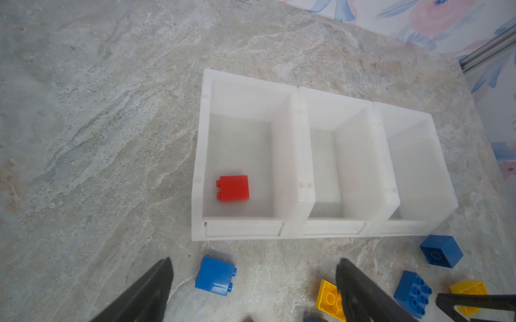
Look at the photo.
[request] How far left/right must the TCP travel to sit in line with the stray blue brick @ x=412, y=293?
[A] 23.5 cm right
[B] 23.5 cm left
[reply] A
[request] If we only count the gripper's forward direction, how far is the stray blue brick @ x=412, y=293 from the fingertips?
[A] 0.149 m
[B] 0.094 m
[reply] B
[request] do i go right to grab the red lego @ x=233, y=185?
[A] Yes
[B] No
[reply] B
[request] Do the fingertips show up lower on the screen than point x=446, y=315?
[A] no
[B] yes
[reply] A
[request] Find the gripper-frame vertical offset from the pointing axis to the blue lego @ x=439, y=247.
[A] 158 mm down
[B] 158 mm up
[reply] A
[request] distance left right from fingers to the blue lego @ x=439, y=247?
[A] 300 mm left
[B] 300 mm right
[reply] B
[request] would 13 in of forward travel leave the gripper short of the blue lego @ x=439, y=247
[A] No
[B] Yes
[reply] A
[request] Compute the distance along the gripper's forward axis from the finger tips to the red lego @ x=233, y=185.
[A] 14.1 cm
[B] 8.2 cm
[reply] A
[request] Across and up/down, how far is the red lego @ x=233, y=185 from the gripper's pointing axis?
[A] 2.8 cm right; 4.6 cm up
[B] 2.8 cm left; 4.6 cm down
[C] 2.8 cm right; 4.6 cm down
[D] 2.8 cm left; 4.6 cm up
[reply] B
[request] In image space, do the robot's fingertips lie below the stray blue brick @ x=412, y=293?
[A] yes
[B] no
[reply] B
